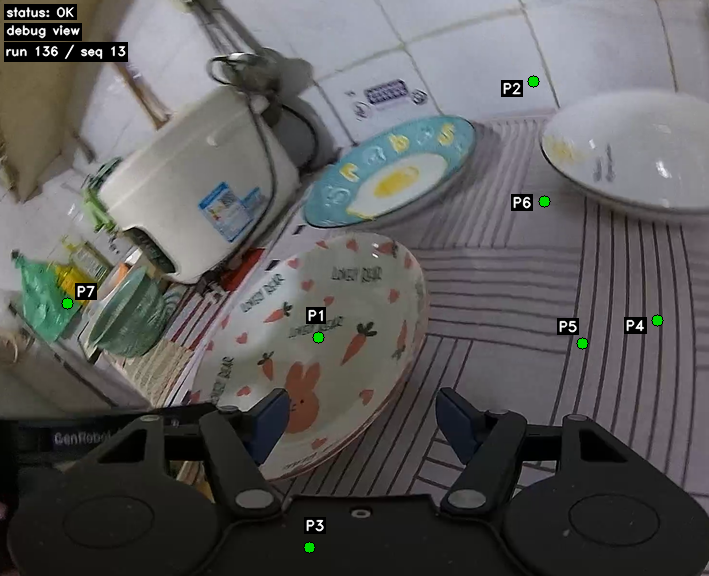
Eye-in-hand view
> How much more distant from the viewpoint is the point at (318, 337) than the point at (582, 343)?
10.5 cm
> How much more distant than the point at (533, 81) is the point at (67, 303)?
90.1 cm
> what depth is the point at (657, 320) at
13.8 cm
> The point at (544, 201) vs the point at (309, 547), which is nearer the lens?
the point at (309, 547)
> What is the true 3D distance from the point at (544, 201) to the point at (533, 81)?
18.9 cm
